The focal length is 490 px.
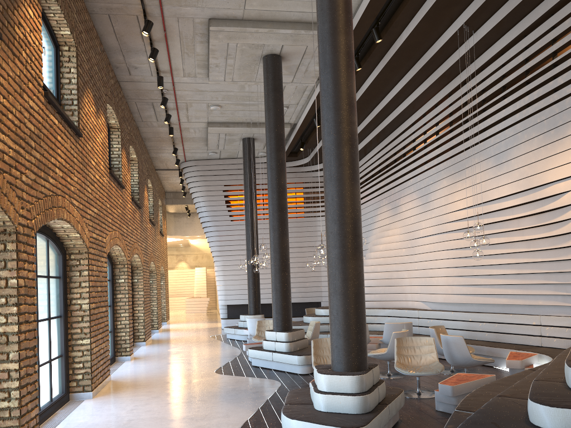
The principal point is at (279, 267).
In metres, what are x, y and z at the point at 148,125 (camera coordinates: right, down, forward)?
(-3.66, -3.94, 13.64)

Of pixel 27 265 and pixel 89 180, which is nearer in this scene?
pixel 27 265

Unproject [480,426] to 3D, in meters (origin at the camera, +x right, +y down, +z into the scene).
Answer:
(1.42, 1.13, 3.47)

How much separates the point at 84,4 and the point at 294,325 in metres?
7.93

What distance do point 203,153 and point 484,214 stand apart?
10.6m

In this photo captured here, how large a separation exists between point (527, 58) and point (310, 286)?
11.1 metres

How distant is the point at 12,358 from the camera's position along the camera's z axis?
4.55m

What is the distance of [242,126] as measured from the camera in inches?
541

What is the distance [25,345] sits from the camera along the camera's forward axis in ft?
15.5

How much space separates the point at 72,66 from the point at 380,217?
8762 millimetres

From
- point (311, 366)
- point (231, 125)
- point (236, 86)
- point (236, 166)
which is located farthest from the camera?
point (236, 166)

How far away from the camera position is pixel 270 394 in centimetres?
718

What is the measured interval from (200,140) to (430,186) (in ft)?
25.5

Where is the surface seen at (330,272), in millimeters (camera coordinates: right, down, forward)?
(515, 52, 5004)

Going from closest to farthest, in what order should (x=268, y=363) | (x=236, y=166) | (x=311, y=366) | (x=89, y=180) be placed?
(x=89, y=180)
(x=311, y=366)
(x=268, y=363)
(x=236, y=166)

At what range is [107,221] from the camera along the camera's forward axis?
29.8 ft

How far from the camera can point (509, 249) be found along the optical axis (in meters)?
8.38

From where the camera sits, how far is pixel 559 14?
264 inches

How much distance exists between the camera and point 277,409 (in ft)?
20.7

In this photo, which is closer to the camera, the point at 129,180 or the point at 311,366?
the point at 311,366

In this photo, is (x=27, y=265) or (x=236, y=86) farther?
(x=236, y=86)

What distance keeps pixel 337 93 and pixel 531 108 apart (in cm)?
388

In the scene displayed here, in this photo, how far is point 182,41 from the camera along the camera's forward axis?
29.8ft
